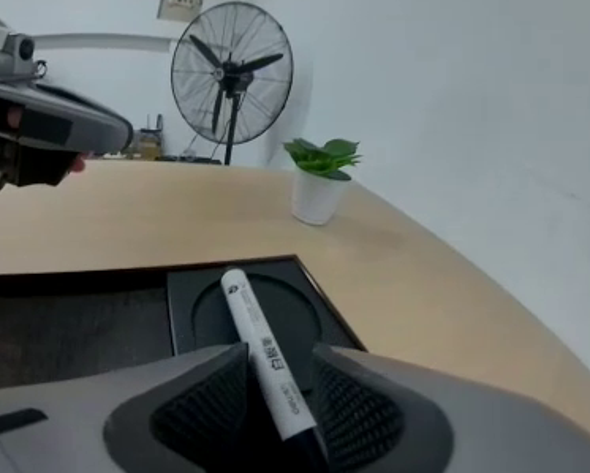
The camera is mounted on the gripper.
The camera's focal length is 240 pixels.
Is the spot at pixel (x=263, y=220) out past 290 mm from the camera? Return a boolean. True
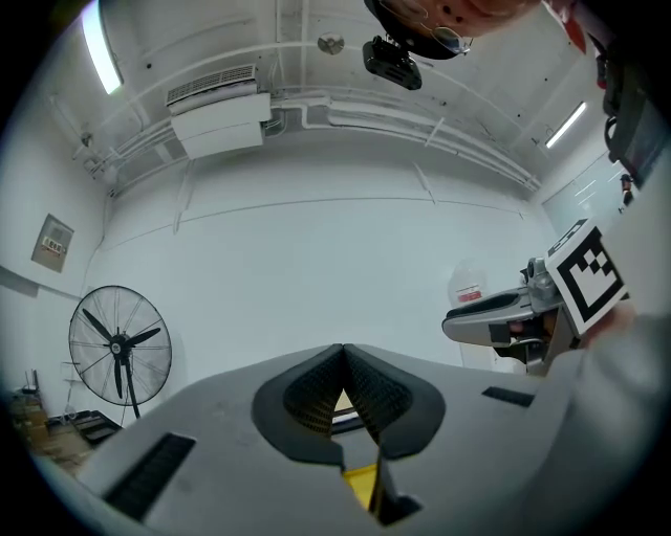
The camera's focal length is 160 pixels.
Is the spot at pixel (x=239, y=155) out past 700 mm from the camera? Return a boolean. True
